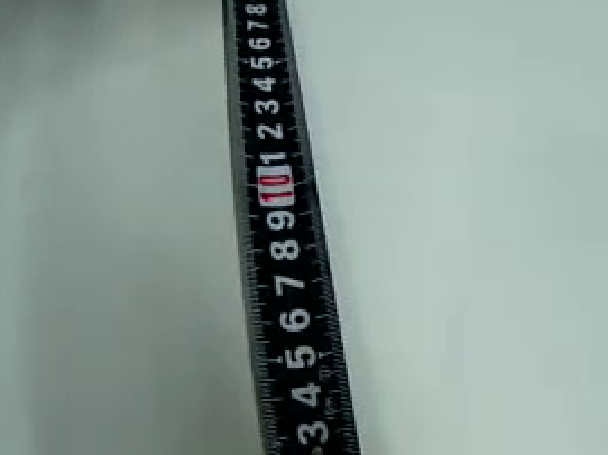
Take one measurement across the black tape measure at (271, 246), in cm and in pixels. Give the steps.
True size ≈ 2.2 cm
Edges: (242, 251), (324, 238)
Size in the image = sqrt((324 - 242)^2 + (251 - 238)^2) = 83 px
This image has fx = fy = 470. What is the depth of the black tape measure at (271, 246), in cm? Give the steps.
Distance = focal length * true size / size in the image = 470 * 2.2 / 83 = 12.5 cm
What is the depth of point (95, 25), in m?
0.17
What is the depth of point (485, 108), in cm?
15.2
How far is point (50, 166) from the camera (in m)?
0.15
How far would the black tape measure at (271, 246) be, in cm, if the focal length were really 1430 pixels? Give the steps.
Distance = focal length * true size / size in the image = 1430 * 2.2 / 83 = 37.9 cm
